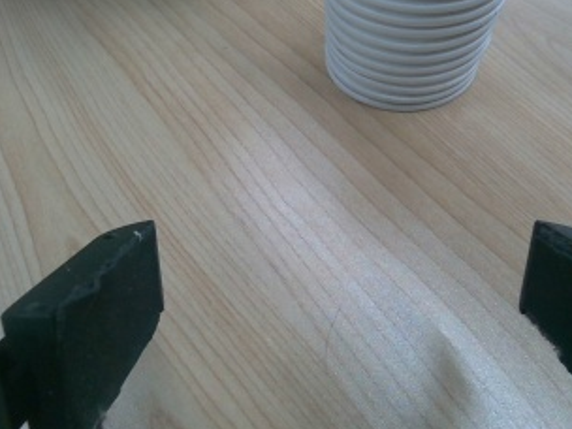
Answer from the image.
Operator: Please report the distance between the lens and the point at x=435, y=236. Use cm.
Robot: approximately 14.7 cm
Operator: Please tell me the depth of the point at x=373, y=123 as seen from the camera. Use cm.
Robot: approximately 17.7 cm
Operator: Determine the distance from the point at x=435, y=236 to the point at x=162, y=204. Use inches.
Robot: approximately 4.2 in
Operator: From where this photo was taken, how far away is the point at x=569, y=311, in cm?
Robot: approximately 7.8 cm
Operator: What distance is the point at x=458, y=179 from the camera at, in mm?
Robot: approximately 158 mm
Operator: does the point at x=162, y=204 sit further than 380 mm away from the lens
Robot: nope
